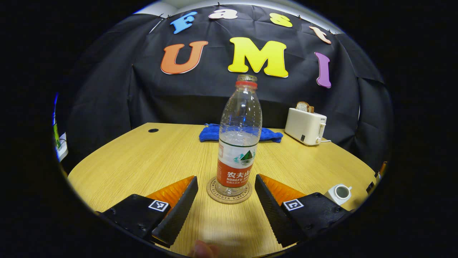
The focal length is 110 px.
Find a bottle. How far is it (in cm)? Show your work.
Pixel: (240, 125)
Endpoints: (219, 131), (258, 139)
Size in the image = √((258 − 219)² + (139 − 131)²) = 40 px
True size ≈ 5.2 cm
Distance = focal length × true size / size in the image = 110 × 5.2 / 40 = 14.3 cm
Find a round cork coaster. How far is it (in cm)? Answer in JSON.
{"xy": [229, 200], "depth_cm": 16.4}
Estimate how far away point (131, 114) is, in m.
0.574
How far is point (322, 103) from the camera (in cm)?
57.4
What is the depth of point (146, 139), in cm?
35.7
